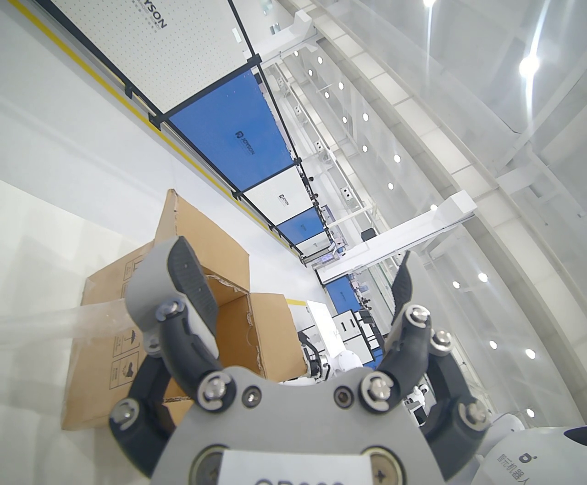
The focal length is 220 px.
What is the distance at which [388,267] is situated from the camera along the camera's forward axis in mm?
7505

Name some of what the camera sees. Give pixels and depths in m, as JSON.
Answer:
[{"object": "box", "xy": [91, 380], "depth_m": 0.271}]

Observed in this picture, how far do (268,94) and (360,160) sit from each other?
6.553m

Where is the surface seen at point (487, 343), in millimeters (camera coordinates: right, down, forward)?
(5464, 2894, 5973)

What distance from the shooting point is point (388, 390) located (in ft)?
0.194

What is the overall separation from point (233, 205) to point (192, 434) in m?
3.165

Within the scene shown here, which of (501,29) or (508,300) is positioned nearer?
(501,29)

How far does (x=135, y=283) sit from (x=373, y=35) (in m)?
8.644

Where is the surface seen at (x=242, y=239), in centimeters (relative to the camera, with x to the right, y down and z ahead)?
(-71.0, -5.3, 281.0)

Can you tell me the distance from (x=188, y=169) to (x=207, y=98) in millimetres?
701

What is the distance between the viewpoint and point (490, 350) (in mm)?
5893

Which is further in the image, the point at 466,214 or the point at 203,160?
the point at 466,214

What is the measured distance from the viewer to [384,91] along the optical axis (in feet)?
19.489

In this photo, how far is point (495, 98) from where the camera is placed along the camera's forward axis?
13.807 ft

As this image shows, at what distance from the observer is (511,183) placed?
4.703 meters

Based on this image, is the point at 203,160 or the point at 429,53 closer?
the point at 203,160

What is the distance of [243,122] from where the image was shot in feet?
7.758

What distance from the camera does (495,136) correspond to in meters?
4.616
